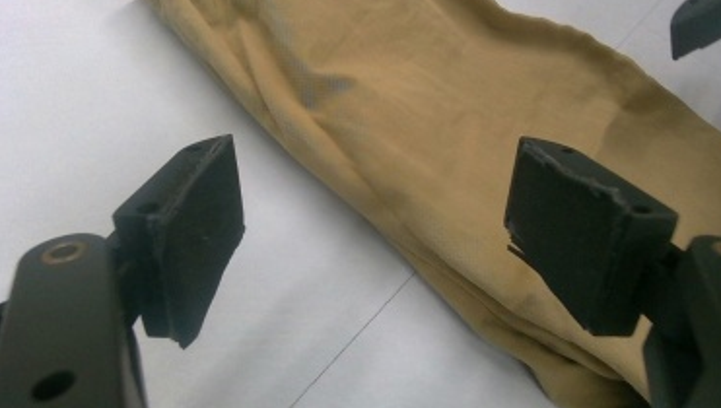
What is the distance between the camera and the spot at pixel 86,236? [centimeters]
7.4 cm
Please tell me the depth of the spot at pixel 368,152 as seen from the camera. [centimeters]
15.9 cm
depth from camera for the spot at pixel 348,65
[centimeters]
18.1 cm
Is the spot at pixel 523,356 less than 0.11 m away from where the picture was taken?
No
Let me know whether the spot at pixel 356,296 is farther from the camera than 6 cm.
Yes
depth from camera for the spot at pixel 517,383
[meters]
0.150 m
